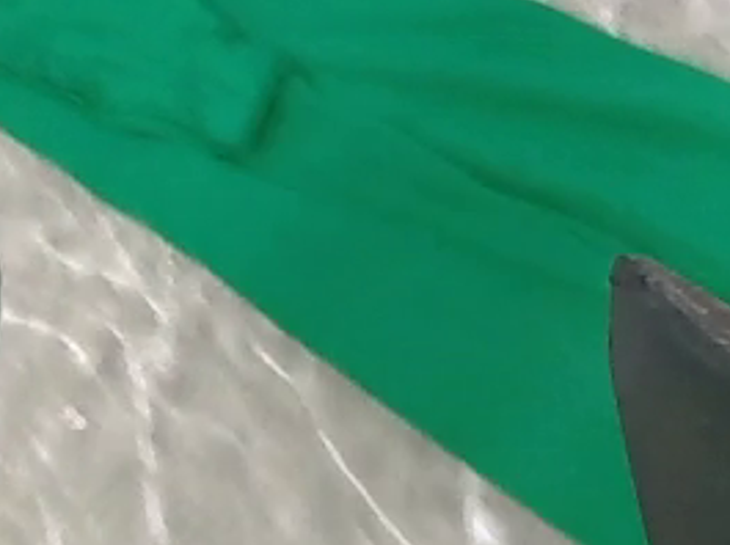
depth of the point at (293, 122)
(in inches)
~19.9 in
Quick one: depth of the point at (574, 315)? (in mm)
~453 mm
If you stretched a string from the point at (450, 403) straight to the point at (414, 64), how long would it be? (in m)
~0.162 m
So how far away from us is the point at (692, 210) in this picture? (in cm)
~46.2 cm
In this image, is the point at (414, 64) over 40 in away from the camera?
no
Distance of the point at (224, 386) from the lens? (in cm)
~47.0 cm
